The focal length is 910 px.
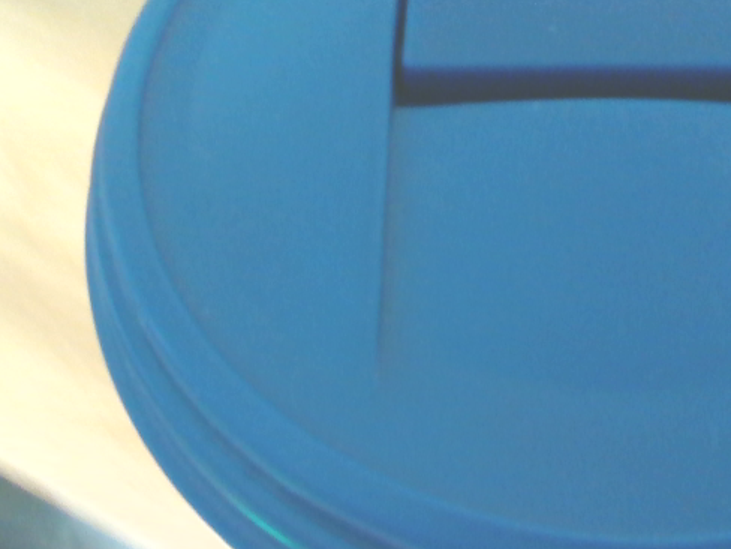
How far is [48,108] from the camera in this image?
42.1 cm

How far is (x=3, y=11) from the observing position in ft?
1.411

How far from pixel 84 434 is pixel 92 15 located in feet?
0.649

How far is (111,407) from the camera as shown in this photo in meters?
0.393

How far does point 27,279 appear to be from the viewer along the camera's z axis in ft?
1.320

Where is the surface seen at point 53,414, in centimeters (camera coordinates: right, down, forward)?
(-13.6, 6.1, 39.0)

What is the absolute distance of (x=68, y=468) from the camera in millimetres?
385

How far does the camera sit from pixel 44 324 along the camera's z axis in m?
0.399

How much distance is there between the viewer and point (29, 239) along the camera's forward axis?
1.334ft

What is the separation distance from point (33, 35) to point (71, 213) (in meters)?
0.090

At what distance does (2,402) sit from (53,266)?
0.209 feet

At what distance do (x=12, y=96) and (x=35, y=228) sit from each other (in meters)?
0.065

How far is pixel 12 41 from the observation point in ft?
1.401

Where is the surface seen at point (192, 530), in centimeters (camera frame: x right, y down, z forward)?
(-7.4, 10.9, 38.3)

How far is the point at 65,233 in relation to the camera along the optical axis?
40.9 cm

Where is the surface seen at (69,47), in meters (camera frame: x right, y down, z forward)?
(-0.140, -0.107, 0.429)
